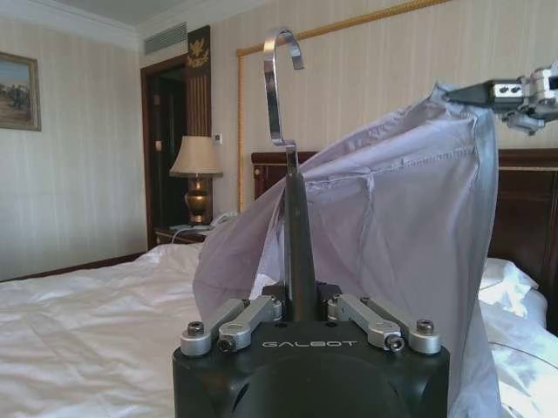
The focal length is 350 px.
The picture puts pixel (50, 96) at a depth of 10.2 feet.
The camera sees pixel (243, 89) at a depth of 9.0 feet.
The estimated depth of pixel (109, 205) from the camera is 11.9 feet.
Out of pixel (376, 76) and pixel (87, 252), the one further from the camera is pixel (87, 252).
